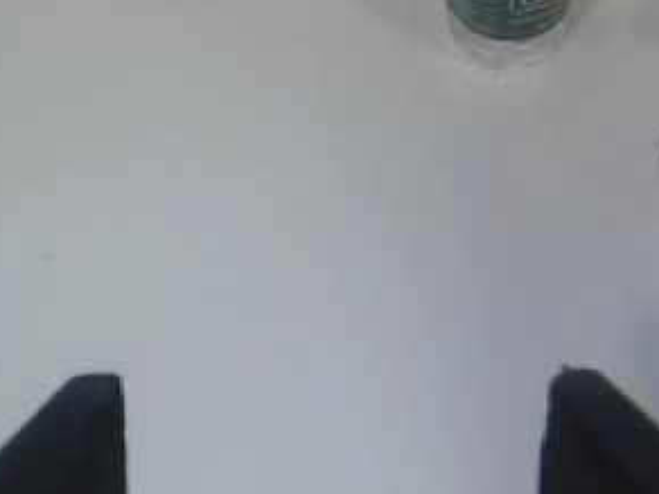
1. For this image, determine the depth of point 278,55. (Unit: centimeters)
The camera is 56.4 centimeters from point 278,55.
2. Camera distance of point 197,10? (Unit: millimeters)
582 millimeters from the camera.
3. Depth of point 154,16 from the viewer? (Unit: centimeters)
Approximately 58.2 centimeters.
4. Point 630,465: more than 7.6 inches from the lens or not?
No
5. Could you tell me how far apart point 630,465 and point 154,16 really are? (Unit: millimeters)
About 518 millimeters apart.
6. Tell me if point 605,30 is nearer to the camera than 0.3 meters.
No
